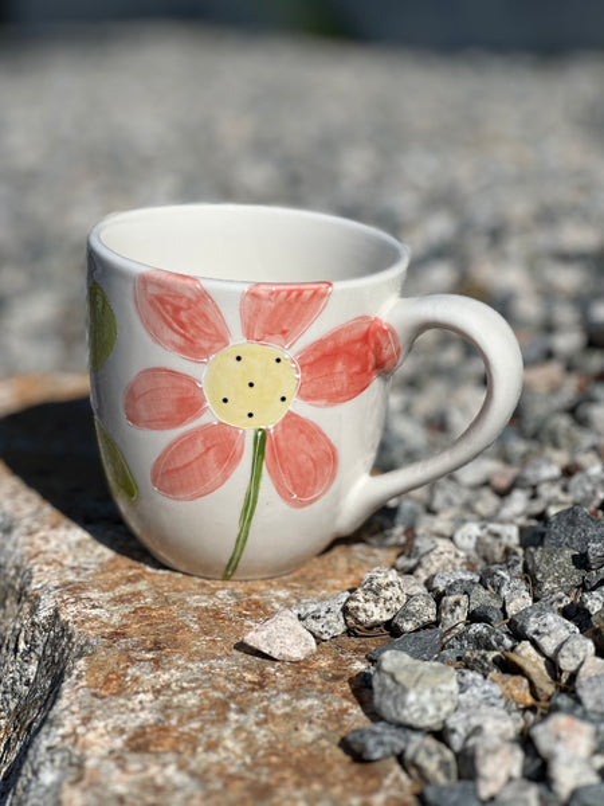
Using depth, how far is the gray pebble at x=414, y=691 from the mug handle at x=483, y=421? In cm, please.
9.0 cm.
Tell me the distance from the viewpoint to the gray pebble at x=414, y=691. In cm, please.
37.4 cm.
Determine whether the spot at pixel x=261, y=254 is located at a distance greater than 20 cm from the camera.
Yes.
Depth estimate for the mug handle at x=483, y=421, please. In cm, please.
42.8 cm.
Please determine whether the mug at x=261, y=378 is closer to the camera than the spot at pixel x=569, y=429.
Yes.
